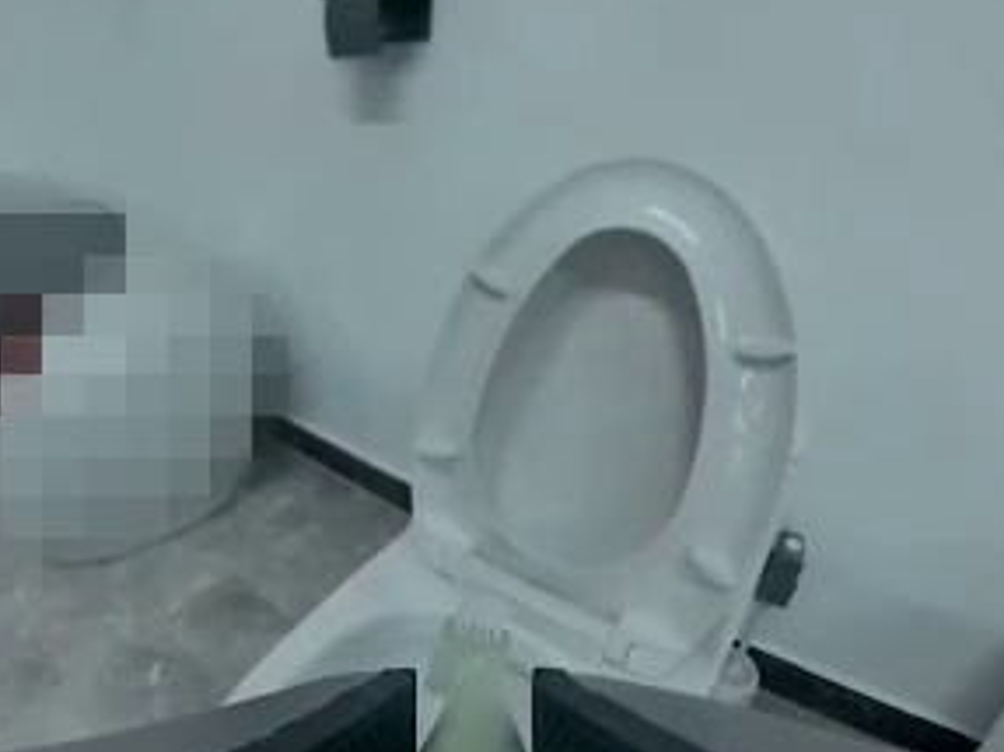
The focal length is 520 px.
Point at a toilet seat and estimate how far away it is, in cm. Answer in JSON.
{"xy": [606, 428], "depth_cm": 50.1}
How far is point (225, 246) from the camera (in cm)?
129.0
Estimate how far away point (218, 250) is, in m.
1.315
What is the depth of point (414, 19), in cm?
75.3
